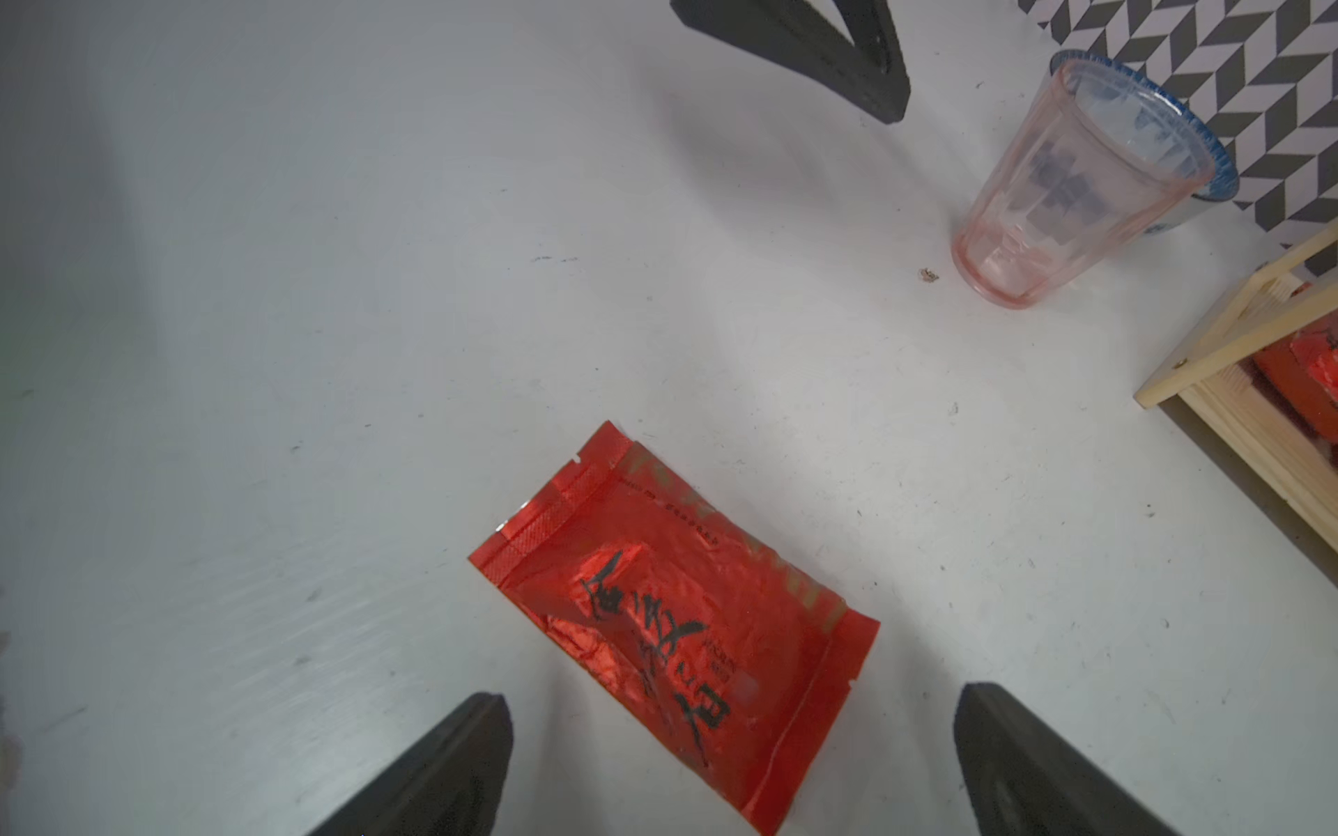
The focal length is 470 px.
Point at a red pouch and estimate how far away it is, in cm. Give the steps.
Position in the image: (727, 648)
Opposite edges: (548, 482), (826, 734)
Apparent size = sqrt((826 - 548)^2 + (734 - 482)^2) = 375 px
Real size ≈ 10.5 cm
Depth = focal length * real size / apparent size = 470 * 10.5 / 375 = 13.2 cm
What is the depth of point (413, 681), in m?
0.117
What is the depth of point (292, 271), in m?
0.155
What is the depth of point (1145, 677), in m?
0.173
